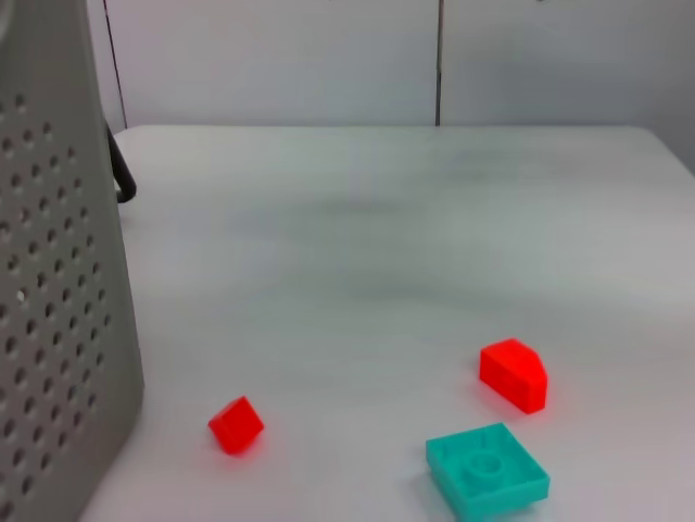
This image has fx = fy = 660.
Relative to the camera, the spot at pixel (121, 81) sits at a depth of 0.824 m.
Relative to the camera, the spot at pixel (437, 216) sits at a depth of 0.493 m.
Relative to the camera, the spot at pixel (102, 417) sits at a depth of 0.237 m.
Relative to the camera, the spot at pixel (431, 151) sits at a depth of 0.659 m.
Relative to the camera, the spot at pixel (622, 480) sits at a depth of 0.241 m.
Relative to the camera, the spot at pixel (224, 108) sits at a depth of 0.812 m.
